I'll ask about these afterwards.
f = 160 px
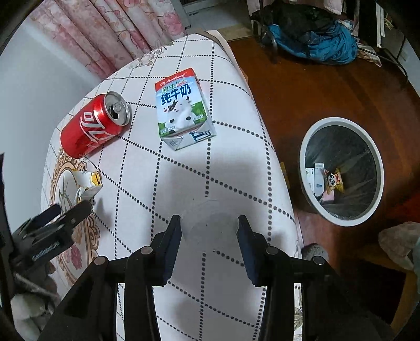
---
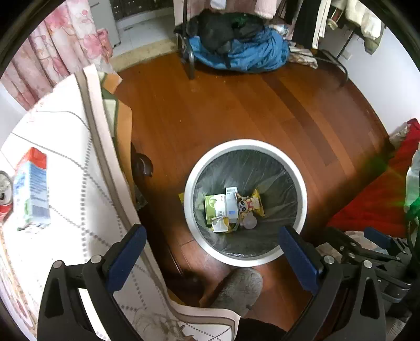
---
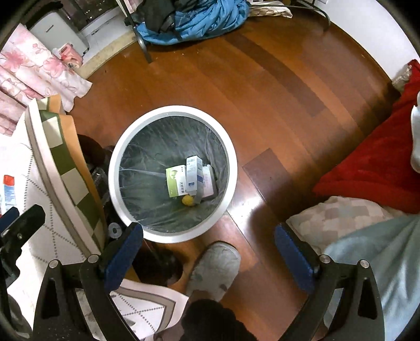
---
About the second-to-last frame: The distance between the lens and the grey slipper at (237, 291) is 39.8 cm.
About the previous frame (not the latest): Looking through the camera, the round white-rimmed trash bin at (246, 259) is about 26.2 cm away.
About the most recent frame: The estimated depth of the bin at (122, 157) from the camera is 30.2 cm.
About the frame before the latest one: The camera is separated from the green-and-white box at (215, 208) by 45.6 cm.
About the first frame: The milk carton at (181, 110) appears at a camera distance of 13.7 cm.
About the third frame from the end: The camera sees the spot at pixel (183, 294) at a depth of 12.9 cm.
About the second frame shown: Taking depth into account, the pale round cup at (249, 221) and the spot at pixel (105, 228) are 39.0 cm apart.
